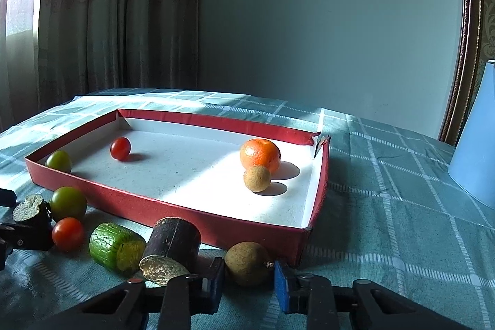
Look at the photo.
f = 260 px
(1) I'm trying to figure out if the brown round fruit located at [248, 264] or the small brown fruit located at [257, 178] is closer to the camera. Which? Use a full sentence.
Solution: From the camera's viewpoint, the closer of the brown round fruit located at [248, 264] and the small brown fruit located at [257, 178] is the brown round fruit.
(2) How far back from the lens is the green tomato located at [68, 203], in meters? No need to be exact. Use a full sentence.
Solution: Looking through the camera, the green tomato located at [68, 203] is about 0.18 m away.
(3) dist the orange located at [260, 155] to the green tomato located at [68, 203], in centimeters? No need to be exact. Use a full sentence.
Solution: The orange located at [260, 155] and the green tomato located at [68, 203] are 19 cm apart.
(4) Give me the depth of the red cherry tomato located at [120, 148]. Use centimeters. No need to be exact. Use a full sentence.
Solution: From the lens, the red cherry tomato located at [120, 148] is about 28 cm away.
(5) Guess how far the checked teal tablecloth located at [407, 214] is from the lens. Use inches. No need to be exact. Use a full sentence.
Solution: The checked teal tablecloth located at [407, 214] lies at roughly 9 in from the camera.
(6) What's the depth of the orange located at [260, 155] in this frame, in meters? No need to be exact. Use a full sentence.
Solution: Along the camera's viewing axis, the orange located at [260, 155] is 0.26 m out.
